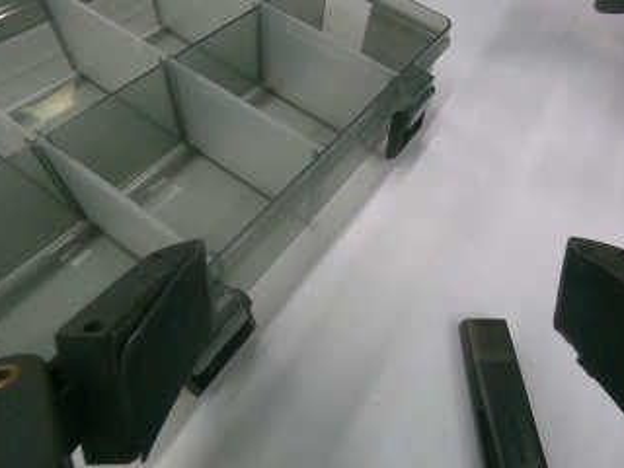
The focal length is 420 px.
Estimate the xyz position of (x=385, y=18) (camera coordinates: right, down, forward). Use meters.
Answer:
(0.034, -0.099, 0.190)

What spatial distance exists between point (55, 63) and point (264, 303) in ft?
0.467

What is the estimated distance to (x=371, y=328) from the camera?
0.144m

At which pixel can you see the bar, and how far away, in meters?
(502, 400), 0.126 meters

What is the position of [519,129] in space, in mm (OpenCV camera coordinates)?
(105, -53, 206)

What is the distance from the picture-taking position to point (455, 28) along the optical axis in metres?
0.246

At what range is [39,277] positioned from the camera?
0.461 ft

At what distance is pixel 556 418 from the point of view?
13.3 centimetres

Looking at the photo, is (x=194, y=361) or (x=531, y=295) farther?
(x=531, y=295)

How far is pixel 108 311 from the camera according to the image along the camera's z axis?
0.215 ft

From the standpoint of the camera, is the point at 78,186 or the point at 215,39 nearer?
the point at 78,186

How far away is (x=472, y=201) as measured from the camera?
0.178 metres

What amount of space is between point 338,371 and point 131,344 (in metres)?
0.085

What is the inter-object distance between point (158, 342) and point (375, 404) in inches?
3.26

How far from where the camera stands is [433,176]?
0.601ft

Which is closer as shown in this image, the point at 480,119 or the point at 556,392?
the point at 556,392

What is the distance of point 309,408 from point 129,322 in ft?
0.263

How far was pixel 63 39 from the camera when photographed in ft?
0.575
